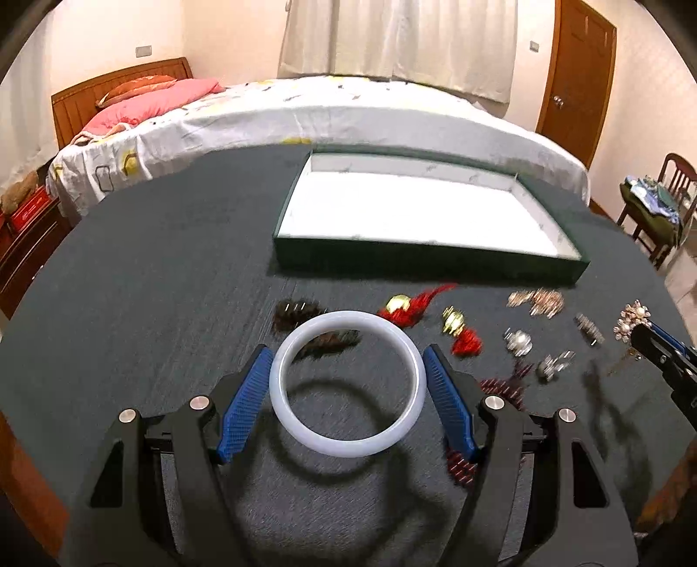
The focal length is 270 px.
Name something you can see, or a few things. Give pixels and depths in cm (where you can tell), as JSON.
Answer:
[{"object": "gold chain", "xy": [538, 301]}, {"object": "dark table", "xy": [131, 284], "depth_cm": 20.2}, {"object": "crystal bar brooch", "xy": [588, 327]}, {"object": "pearl earring", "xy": [519, 340], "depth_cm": 17.3}, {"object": "white bangle", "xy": [305, 430]}, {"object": "white floor", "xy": [421, 207], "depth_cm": 30.4}]

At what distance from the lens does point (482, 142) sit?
1.685 feet

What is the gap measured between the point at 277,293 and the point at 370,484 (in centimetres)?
15.1

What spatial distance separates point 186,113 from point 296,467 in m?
0.958

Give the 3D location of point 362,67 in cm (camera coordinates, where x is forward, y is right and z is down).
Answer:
(138.5, 9.5, -143.8)

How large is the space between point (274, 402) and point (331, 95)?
2.689ft

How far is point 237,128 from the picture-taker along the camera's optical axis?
21.07 inches

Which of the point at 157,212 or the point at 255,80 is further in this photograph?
the point at 255,80

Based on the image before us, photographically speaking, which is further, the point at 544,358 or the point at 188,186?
the point at 188,186

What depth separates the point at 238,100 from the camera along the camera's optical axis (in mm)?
709

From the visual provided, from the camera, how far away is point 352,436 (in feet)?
0.440

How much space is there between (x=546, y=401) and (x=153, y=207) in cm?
49.2

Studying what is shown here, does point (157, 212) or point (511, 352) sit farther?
point (157, 212)

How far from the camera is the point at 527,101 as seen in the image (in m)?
1.401

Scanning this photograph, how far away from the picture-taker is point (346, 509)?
0.103 meters

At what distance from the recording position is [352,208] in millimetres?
294

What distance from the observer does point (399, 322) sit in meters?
0.183

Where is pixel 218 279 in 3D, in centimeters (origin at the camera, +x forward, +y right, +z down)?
(21.2, -11.2, -0.2)
